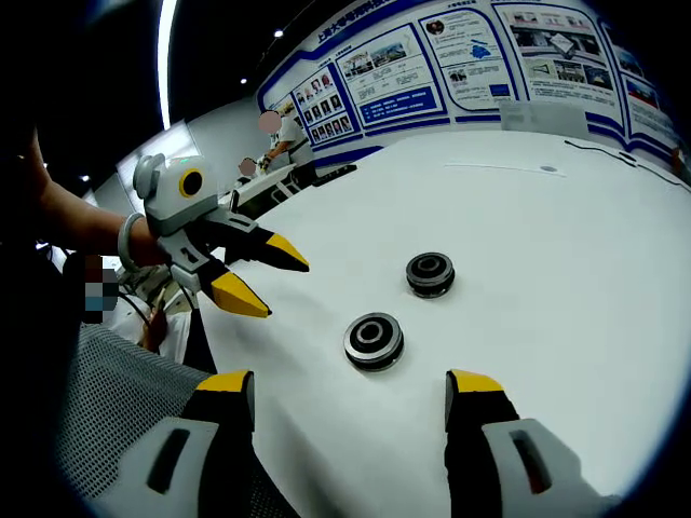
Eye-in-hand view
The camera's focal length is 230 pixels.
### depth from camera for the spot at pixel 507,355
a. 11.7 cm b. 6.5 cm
a. 11.7 cm

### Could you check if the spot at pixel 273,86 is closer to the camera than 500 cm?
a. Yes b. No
a. Yes

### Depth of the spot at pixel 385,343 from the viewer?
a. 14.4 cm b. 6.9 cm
a. 14.4 cm

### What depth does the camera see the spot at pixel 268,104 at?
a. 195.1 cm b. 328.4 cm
b. 328.4 cm

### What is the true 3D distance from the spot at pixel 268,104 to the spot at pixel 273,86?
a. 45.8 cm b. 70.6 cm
a. 45.8 cm

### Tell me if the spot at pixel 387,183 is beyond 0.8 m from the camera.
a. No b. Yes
a. No

